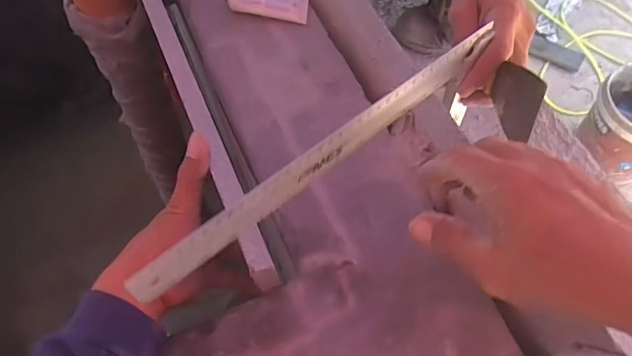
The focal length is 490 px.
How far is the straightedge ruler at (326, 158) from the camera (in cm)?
37.4
